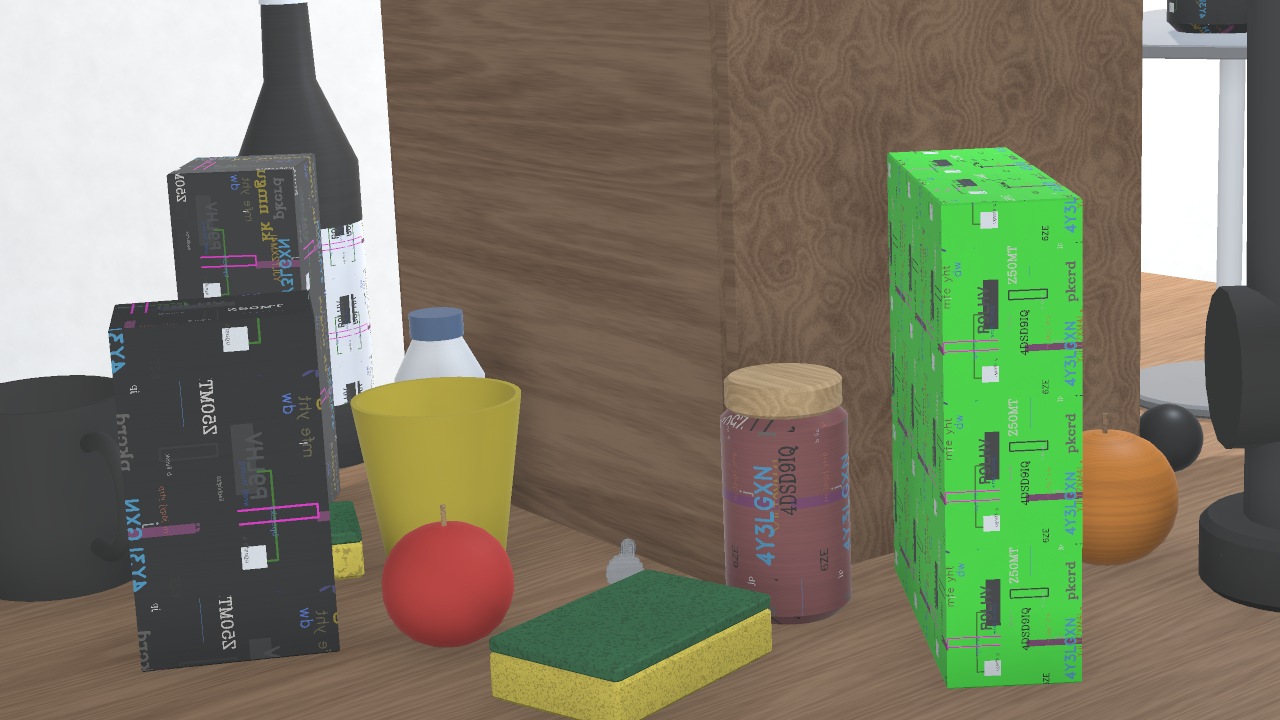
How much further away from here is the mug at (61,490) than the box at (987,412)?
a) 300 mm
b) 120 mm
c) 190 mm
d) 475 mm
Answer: c) 190 mm
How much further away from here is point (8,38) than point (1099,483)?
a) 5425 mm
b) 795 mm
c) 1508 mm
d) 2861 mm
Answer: d) 2861 mm
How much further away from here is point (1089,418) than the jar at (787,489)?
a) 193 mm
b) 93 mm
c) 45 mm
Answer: a) 193 mm
